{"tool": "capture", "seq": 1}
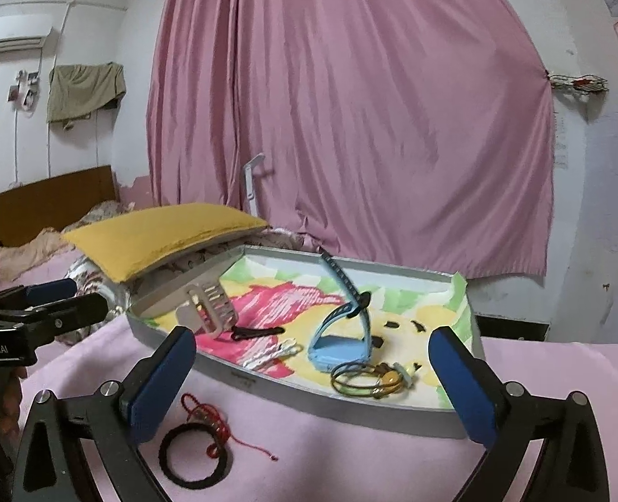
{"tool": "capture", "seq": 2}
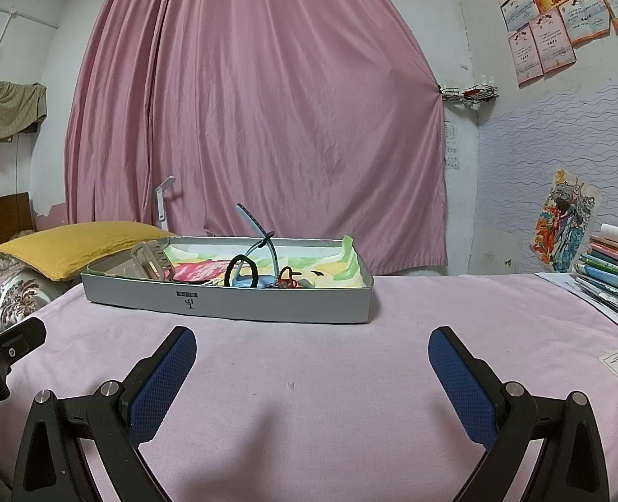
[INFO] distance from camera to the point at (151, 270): 0.320 m
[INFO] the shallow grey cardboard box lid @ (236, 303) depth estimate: 0.254 m
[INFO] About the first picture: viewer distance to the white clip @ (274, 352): 0.251 m
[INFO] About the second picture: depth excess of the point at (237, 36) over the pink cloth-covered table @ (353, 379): 1.002 m
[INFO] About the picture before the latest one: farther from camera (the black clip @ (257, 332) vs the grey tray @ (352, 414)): the black clip
